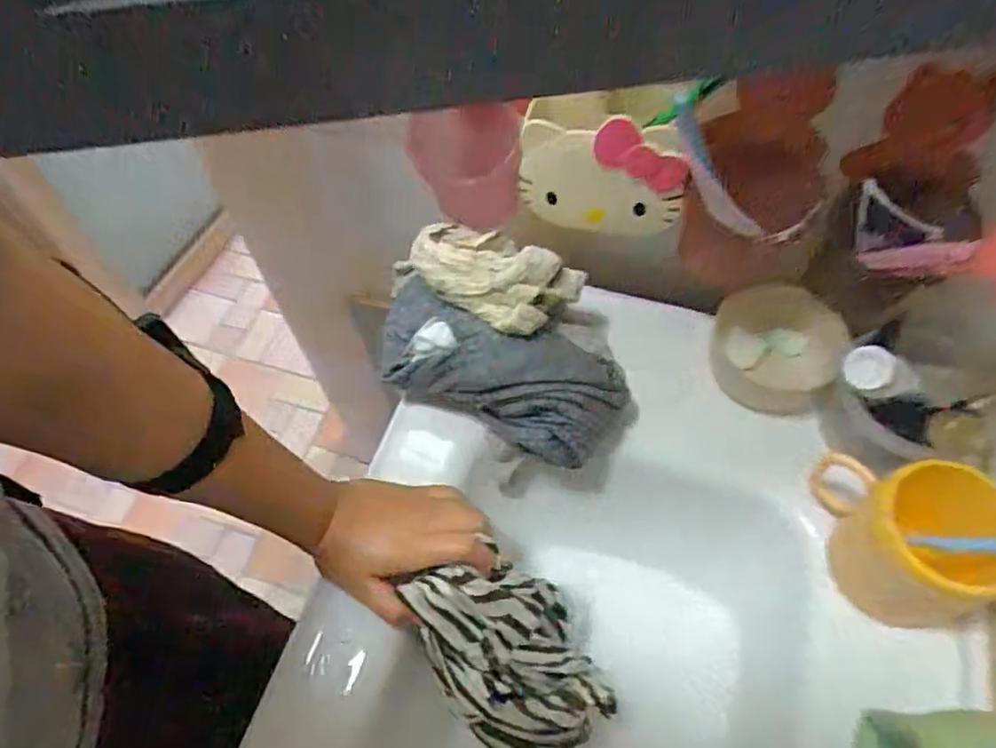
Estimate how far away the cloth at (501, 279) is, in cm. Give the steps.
Opposite edges: (412, 243), (578, 300)
Physical size ≈ 13.8 cm
Size in pixels = √((578 − 412)² + (300 − 243)²) = 176 px
Focal length ≈ 640 px
Distance = focal length × physical size ÷ size in pixels = 640 × 13.8 ÷ 176 = 50.2 cm
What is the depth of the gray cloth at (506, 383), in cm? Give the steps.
Opposite edges: (385, 322), (629, 424)
Physical size ≈ 21.4 cm
Size in pixels = √((629 − 385)² + (424 − 322)²) = 264 px
Distance = focal length × physical size ÷ size in pixels = 640 × 21.4 ÷ 264 = 51.9 cm
